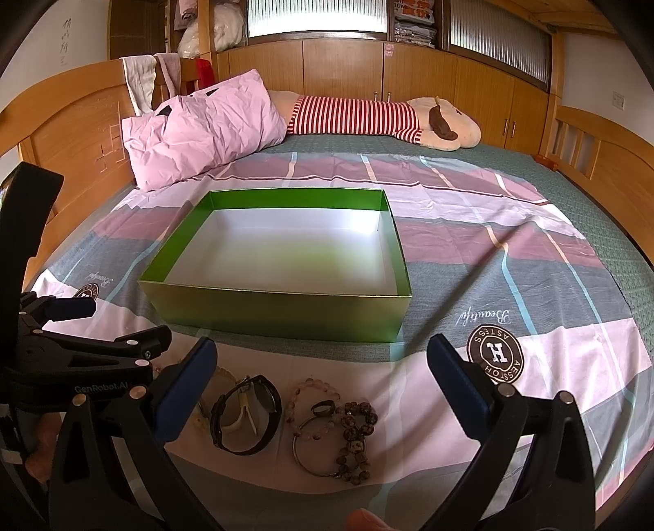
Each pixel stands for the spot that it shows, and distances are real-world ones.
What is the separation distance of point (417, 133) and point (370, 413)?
38.25 inches

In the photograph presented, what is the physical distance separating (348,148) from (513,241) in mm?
605

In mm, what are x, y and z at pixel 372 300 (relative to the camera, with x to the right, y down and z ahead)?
(41, 28, 203)

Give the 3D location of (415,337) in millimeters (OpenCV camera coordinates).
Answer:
(99, 76, 250)

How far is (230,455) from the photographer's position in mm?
160

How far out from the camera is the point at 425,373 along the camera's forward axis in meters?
0.215

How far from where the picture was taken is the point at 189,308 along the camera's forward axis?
235 millimetres

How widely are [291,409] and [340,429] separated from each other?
47mm

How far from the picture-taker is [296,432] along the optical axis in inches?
7.08

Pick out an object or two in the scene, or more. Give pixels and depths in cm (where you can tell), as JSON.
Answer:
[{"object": "ring", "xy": [324, 407]}, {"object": "black watch", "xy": [245, 417], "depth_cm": 18.9}, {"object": "thin metal bangle", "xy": [311, 454]}, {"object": "lilac pillow", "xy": [200, 127], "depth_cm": 57.9}, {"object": "pale pink bead bracelet", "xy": [311, 388]}, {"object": "red-striped shirt", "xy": [368, 119], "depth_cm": 88.0}]

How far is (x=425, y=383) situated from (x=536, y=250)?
0.376m

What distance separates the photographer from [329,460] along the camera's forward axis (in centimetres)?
16.2

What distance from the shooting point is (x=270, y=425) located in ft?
0.588

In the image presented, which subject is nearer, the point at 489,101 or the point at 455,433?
the point at 455,433

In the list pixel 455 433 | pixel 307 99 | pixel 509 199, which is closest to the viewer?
pixel 455 433

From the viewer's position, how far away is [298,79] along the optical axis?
97.4 centimetres

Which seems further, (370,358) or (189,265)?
(189,265)

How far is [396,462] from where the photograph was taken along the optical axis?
0.156 meters
